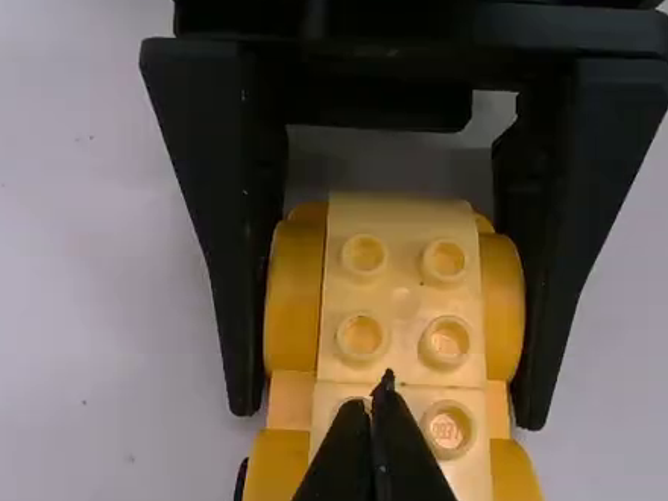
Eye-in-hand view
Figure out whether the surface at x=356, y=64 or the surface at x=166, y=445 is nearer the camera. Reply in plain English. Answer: The nearer one is the surface at x=356, y=64.
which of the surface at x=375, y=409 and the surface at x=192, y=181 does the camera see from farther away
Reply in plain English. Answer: The surface at x=192, y=181 is further away.
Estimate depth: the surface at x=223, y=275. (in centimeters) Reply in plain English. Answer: The depth is 11.9 cm.
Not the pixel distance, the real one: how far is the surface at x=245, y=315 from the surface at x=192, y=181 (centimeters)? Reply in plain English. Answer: About 3.0 cm apart.
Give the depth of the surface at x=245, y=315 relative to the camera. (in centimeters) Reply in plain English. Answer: About 12.3 cm from the camera.
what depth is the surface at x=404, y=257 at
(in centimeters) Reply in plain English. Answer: Its depth is about 11.9 cm.
